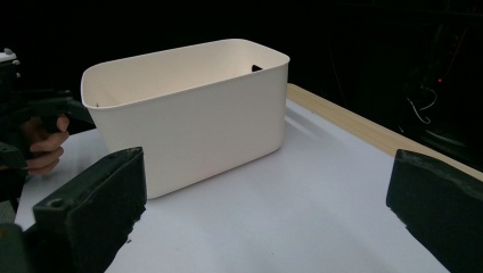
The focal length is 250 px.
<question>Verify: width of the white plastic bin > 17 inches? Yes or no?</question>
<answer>no</answer>
